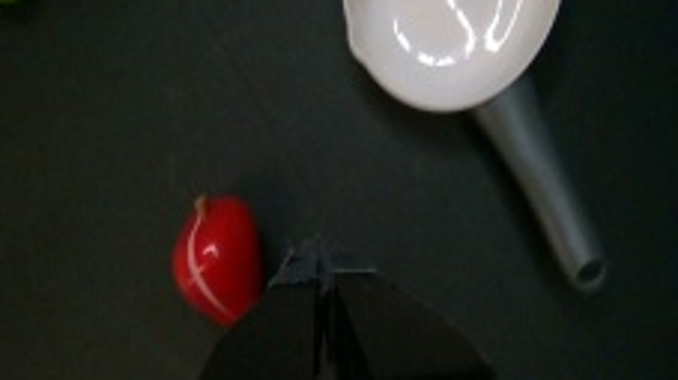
How wide is the apple at pixel (x=216, y=252), for grasping purposes?
a. 2.4cm
b. 5.1cm
b
Looking at this photo, what's the depth of the apple at pixel (x=216, y=252)?
a. 8.6cm
b. 48.0cm
c. 15.2cm
d. 27.0cm
d
